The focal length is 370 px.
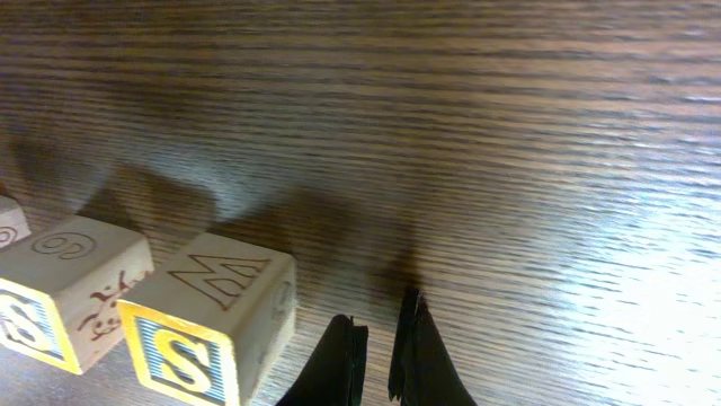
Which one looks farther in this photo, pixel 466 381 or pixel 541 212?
pixel 466 381

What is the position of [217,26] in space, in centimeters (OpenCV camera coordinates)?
(-3.1, -3.9, 8.0)

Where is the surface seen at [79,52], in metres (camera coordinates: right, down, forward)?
(-0.072, -0.039, 0.093)

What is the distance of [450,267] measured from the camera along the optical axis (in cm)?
8.8

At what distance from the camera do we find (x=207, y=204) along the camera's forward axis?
4.03 inches

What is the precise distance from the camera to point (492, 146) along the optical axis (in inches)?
2.89

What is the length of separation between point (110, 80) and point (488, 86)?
93 millimetres

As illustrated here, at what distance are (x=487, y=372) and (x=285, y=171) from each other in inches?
2.97

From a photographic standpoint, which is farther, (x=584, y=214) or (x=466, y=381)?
(x=466, y=381)

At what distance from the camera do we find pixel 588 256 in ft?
0.252

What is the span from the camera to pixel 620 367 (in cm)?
8.5

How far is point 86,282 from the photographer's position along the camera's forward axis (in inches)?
3.77

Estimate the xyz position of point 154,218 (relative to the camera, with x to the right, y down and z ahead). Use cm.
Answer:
(-6.2, 0.5, 11.1)

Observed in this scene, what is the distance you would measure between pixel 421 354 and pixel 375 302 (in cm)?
3.2

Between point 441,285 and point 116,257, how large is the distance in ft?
0.297

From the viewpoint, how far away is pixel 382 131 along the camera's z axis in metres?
0.079

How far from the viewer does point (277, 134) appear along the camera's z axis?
8.6 cm

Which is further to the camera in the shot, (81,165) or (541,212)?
(81,165)

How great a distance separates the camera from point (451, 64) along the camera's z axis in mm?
69

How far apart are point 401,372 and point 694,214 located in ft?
0.214

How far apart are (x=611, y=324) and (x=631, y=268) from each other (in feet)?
0.049
